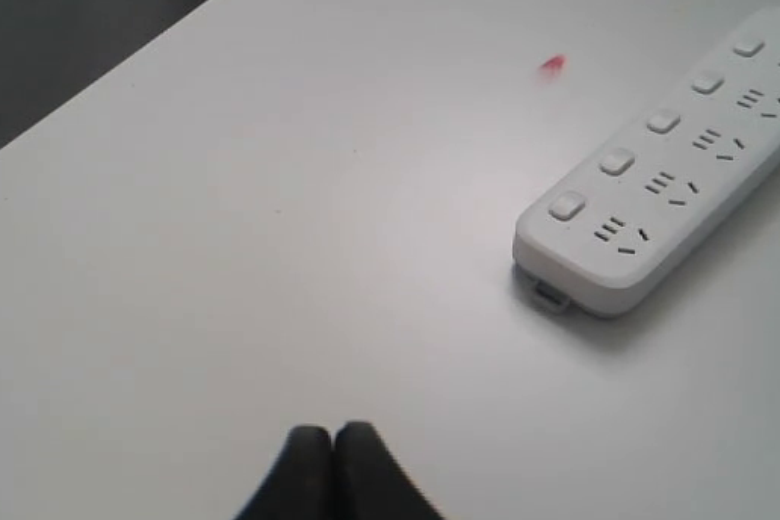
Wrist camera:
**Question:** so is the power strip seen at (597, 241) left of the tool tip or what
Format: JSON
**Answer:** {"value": false}

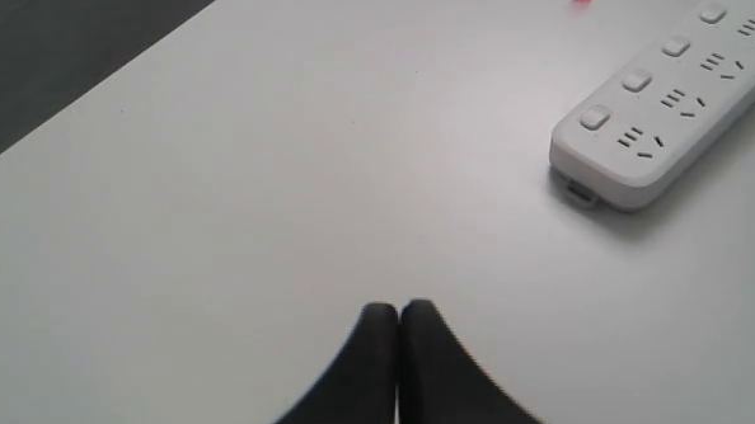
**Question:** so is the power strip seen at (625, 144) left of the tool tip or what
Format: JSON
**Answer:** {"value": false}

